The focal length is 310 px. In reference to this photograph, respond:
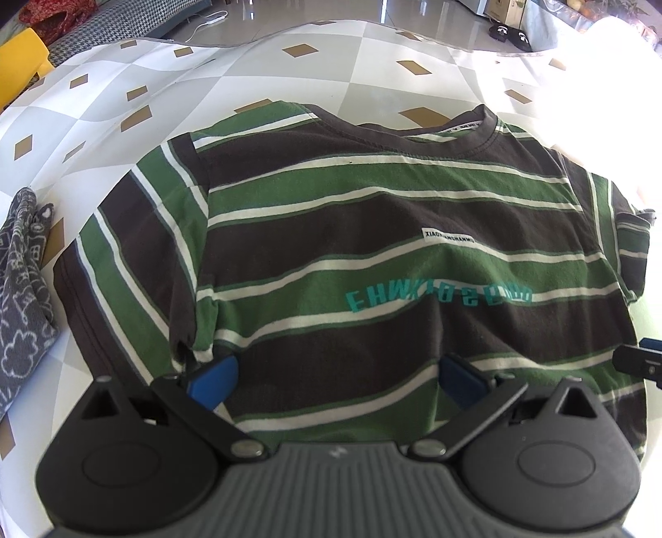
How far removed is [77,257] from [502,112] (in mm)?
478

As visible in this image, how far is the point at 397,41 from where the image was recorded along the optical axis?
41.4 cm

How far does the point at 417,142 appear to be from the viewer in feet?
0.73

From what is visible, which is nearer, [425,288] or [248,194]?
[425,288]

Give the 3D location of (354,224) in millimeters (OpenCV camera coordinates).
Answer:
(10, -37, 188)

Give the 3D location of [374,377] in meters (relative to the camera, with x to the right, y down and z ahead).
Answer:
(0.018, 0.047, 0.150)

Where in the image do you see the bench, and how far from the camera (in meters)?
(372, 62), 0.353 meters

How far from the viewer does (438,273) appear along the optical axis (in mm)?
170

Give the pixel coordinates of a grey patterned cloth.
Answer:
(21,290)

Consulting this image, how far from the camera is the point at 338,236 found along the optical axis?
184 millimetres

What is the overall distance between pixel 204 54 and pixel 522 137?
653 mm

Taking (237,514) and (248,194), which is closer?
(237,514)

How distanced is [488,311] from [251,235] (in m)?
0.15

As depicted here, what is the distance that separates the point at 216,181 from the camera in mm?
201

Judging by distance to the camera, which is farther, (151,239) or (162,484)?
(151,239)

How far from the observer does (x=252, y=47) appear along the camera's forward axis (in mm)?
369

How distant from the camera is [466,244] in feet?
0.58

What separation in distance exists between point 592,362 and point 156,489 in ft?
0.81

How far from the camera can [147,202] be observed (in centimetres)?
19.3
